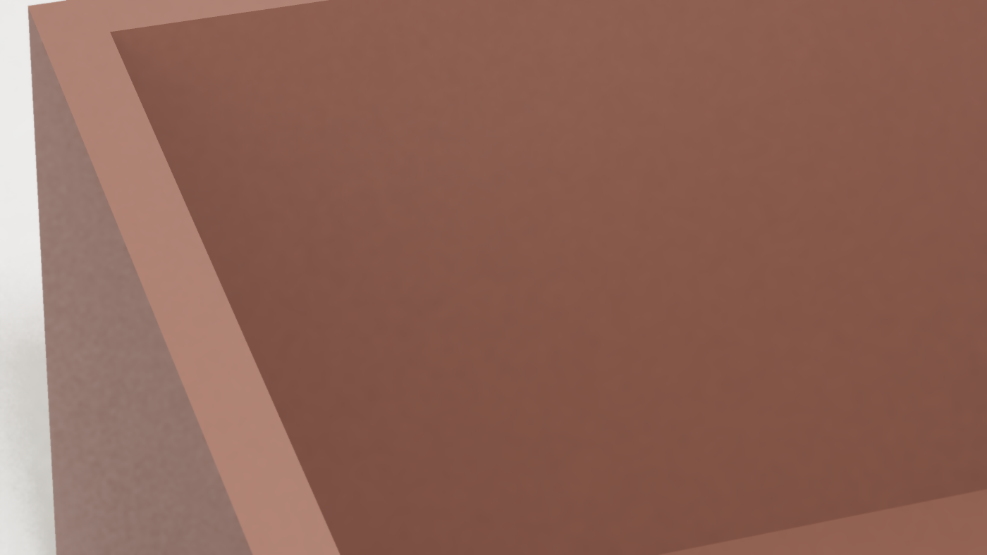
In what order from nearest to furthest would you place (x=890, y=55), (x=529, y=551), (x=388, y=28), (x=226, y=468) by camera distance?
(x=226, y=468), (x=388, y=28), (x=890, y=55), (x=529, y=551)

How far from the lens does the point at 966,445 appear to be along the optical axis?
1.800ft

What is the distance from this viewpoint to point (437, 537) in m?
0.52

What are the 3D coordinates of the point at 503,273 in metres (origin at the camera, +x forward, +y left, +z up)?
(0.493, -0.002, 0.001)

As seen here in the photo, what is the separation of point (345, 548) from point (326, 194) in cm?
6.9

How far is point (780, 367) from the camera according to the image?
1.718 ft

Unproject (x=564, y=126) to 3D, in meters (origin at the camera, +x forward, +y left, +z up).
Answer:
(0.480, -0.010, 0.022)

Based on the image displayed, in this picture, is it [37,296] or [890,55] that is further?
[37,296]

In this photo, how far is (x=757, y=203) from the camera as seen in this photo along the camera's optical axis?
50.1 centimetres

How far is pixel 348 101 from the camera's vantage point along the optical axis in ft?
1.52

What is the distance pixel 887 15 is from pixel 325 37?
3.43 inches

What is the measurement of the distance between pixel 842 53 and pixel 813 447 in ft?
0.26

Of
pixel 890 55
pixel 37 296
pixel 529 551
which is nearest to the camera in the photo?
pixel 890 55

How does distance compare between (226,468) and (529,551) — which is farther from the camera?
(529,551)

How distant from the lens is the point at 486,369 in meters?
0.50

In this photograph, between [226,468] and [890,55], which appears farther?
[890,55]

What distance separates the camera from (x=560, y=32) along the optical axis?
470mm

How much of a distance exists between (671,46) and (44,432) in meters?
0.15

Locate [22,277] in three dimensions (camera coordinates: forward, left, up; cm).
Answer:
(59.7, 8.5, 0.0)

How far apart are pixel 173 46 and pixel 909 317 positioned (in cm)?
13.9

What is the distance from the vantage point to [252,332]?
48.4 centimetres

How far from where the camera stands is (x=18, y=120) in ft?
2.09
